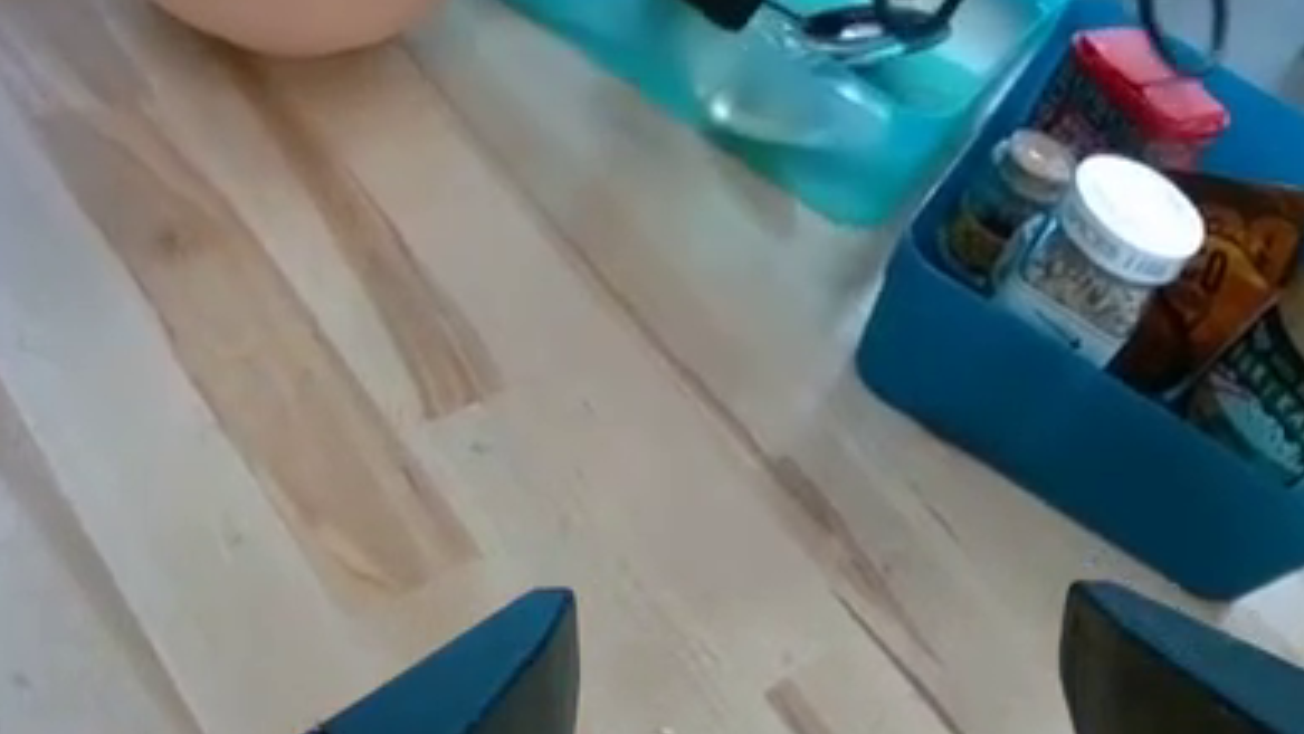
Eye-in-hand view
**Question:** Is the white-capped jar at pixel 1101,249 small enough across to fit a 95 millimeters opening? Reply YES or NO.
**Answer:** YES.

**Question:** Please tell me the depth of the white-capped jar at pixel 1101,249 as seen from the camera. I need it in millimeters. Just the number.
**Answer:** 330

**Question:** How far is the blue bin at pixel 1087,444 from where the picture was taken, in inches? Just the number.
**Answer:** 14.7

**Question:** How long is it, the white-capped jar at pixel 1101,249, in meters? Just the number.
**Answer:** 0.060

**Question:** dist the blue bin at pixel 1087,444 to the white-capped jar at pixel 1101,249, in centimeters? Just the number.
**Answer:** 7.3

